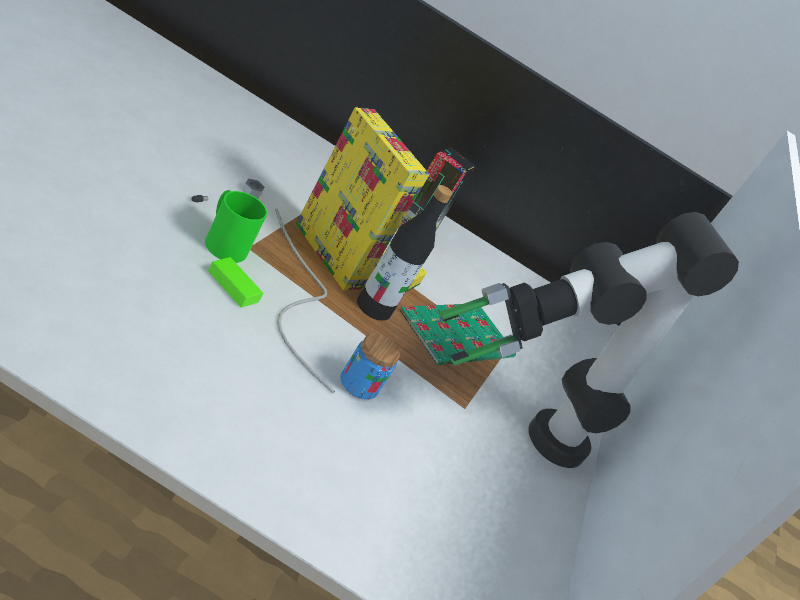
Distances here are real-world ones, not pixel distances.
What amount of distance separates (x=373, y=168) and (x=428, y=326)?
13.47 inches

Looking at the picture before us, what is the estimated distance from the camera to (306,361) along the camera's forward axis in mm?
1686

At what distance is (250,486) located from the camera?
1418mm

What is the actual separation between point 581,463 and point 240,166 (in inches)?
37.24

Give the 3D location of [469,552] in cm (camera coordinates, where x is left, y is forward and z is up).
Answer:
(-11.1, 152.5, -40.4)

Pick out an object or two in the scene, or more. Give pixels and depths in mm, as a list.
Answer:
- bottle (402, 260): 1788 mm
- book (452, 332): 1946 mm

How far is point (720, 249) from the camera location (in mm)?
1501

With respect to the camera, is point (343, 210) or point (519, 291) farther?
point (343, 210)

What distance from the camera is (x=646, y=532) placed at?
1.394 meters

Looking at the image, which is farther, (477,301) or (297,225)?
(297,225)

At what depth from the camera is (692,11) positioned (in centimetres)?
408.8

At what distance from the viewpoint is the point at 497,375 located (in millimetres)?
1924

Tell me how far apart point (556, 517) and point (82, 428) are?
0.822 m

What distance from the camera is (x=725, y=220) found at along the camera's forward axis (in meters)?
2.034

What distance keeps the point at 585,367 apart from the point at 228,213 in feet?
2.338

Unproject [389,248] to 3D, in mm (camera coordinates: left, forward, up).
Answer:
(20, 1806, 98)

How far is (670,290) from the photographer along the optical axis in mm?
1572
